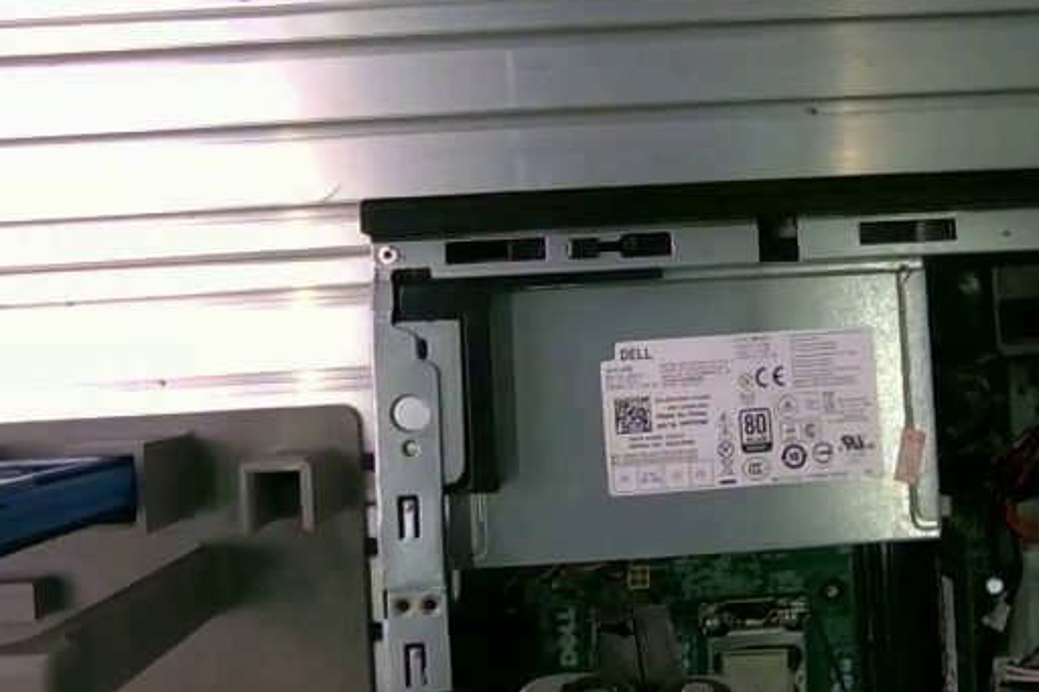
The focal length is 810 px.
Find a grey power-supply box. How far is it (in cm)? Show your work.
Location: (705, 410)
Edge pixels: (509, 423), (929, 397)
Size in pixels = √((929 - 509)² + (423 - 397)²) = 421 px
Actual size ≈ 11.7 cm
Depth = focal length · actual size / size in pixels = 810 · 11.7 / 421 = 22.5 cm
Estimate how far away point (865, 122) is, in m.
0.390
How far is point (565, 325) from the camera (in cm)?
22.3
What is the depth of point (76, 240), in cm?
37.9
